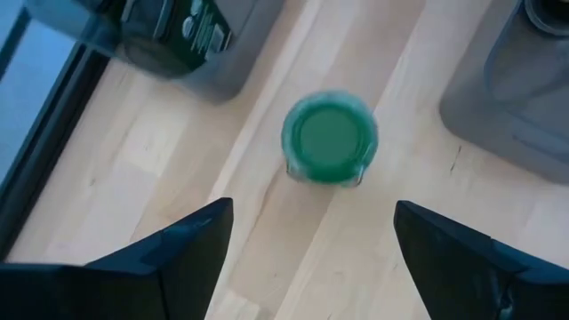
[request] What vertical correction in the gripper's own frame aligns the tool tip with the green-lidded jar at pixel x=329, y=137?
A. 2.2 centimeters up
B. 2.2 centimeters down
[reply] A
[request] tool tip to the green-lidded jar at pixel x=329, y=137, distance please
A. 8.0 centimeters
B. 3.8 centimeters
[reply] B
